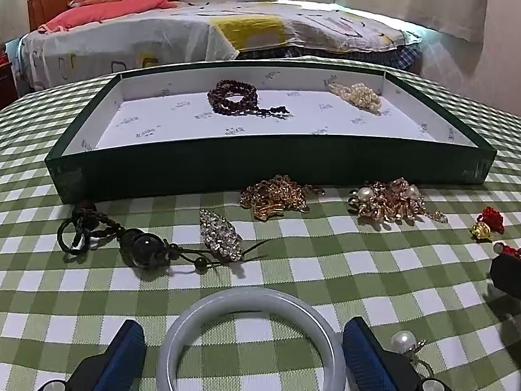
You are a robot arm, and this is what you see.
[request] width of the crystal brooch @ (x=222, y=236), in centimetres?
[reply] ~1.8 centimetres.
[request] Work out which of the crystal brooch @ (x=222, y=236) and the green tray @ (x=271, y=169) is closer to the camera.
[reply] The crystal brooch.
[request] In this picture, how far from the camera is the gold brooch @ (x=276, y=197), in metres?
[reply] ~0.179 metres.
